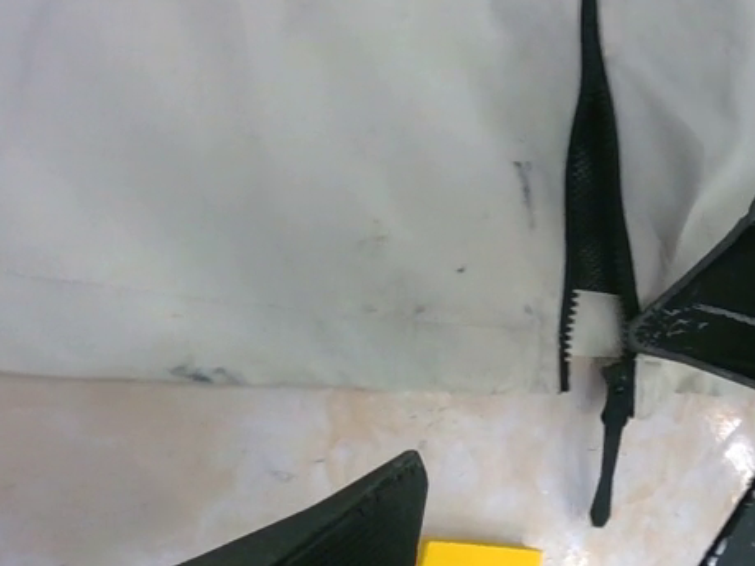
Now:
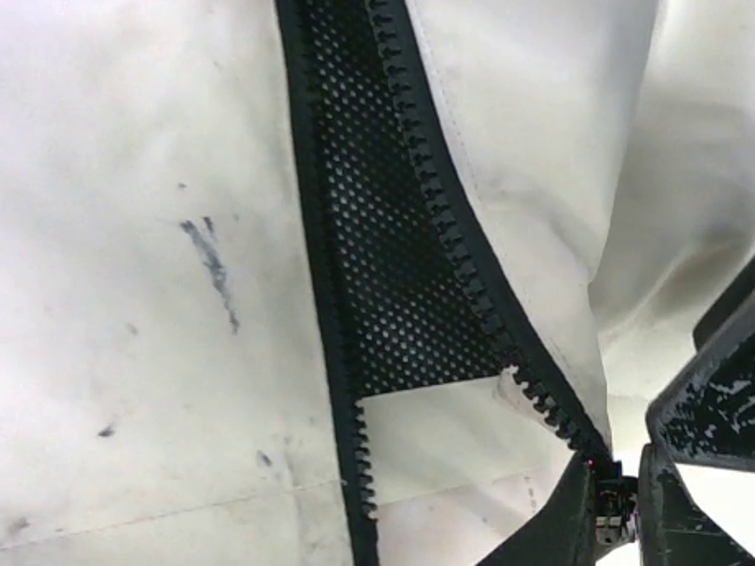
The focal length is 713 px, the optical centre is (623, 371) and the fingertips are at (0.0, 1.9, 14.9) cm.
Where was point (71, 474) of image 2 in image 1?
[443, 289]
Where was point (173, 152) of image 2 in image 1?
[520, 121]
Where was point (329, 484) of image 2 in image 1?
[554, 334]
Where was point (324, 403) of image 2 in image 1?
[560, 286]
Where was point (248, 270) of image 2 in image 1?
[539, 197]
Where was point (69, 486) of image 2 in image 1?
[441, 295]
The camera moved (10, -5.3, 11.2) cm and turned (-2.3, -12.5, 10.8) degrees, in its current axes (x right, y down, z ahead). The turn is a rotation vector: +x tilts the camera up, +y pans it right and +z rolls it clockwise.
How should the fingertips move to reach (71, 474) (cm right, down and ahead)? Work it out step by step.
Same point in image 1: (443, 289)
Lens distortion: small
Corrected for the turn = (443, 289) rotated by (2.3, 12.5, -10.8) degrees = (587, 283)
Disparity in x = 587 − 71 = 516 px
Pixels from centre = 587 − 623 = -36 px
Depth = (focal length × move right − pixels from centre × move ahead) ÷ disparity = (713 × 10 − (-36) × 11.2) ÷ 516 = (7130 − (-403.2)) ÷ 516 = 7533.2 ÷ 516 = 14.6 cm
Right of the camera ≈ -11.5 cm
Down from the camera ≈ 2.1 cm
Offset = (right, down, depth) − fingertips = (-11.5, 2.1, 14.6) − (0.0, 1.9, 14.9) = (-11.5, 0.2, -0.3) cm
Between the fingers? no
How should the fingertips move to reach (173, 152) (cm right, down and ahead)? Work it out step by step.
Same point in image 1: (520, 121)
Lens distortion: small
Corrected for the turn = (520, 121) rotated by (2.3, 12.5, -10.8) degrees = (627, 102)
Disparity in x = 627 − 173 = 454 px
Pixels from centre = 627 − 623 = 4 px
Depth = (focal length × move right − pixels from centre × move ahead) ÷ disparity = (713 × 10 − 4 × 11.2) ÷ 454 = (7130 − 44.8) ÷ 454 = 7085.2 ÷ 454 = 15.6 cm
Right of the camera ≈ -10.0 cm
Down from the camera ≈ -4.9 cm
Offset = (right, down, depth) − fingertips = (-10.0, -4.9, 15.6) − (0.0, 1.9, 14.9) = (-10.0, -6.8, 0.7) cm
Between the fingers? no
